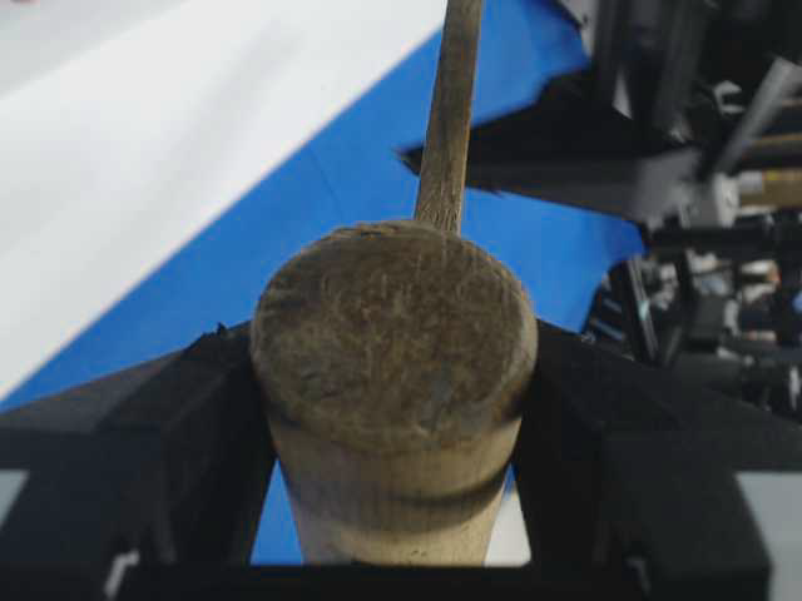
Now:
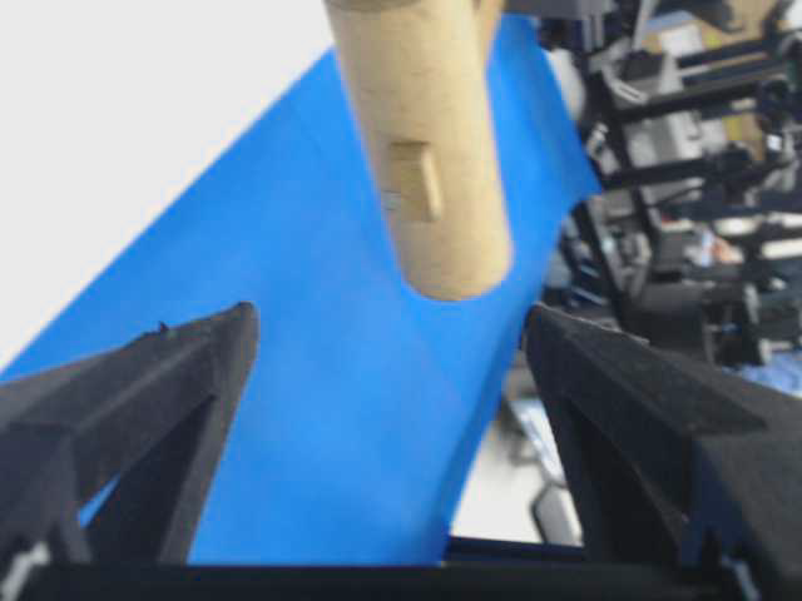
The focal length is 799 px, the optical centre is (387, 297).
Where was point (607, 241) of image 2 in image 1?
[644, 304]
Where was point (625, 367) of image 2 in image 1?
on the gripper
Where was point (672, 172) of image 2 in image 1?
[719, 239]
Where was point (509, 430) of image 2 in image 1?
hidden
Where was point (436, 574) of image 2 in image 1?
on the gripper
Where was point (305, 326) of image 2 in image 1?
hidden
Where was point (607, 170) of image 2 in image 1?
[649, 225]
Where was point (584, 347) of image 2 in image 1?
on the gripper
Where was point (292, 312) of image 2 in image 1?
hidden
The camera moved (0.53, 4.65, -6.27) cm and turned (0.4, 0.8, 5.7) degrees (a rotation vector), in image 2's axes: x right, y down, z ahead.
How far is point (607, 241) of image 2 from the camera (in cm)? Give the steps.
In image 1: (644, 304)
Lens distortion: small
With the camera's turn undone = (644, 304) rotated by (-0.4, -0.8, -5.7) degrees = (631, 285)
Parallax in y = 285 - 241 = 44 px
Pixels from centre = 285 - 297 = -12 px
Depth = (focal length * move down - pixels from centre * move ahead) / parallax = (799 * 4.65 - (-12) * (-6.27)) / 44 = (3715.35 - 75.24) / 44 = 3640.11 / 44 = 82.7 cm
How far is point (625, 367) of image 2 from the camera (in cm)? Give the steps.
In image 1: it moves with the camera, so can't triangulate
Depth ≈ 11.9 cm
